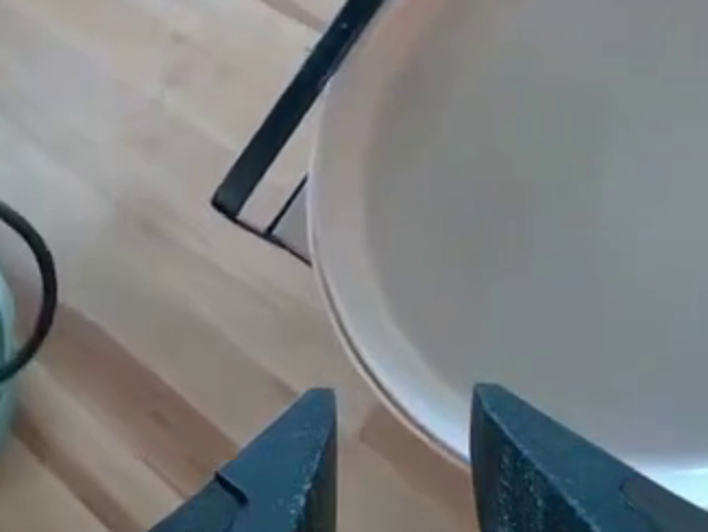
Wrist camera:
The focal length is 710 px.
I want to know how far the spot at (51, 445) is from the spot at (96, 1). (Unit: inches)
11.8
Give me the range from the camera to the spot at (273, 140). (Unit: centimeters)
21.8
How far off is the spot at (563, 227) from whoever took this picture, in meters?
0.221
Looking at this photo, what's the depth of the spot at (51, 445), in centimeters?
42.3
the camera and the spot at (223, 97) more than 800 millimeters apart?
No.
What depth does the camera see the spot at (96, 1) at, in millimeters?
488
